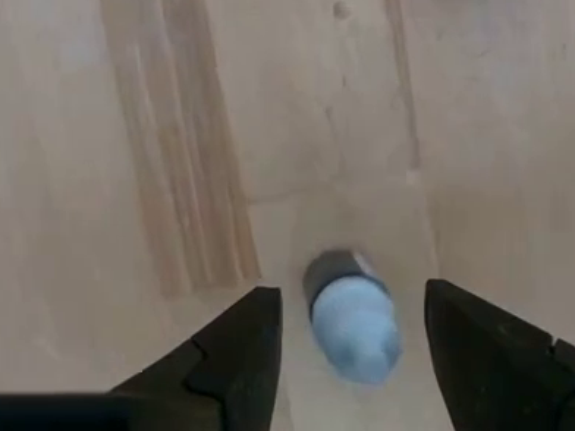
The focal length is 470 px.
### how much left or right till im lined up with the small white-capped bottle at (x=352, y=315)
A rough figure will do.
Left: 2 mm

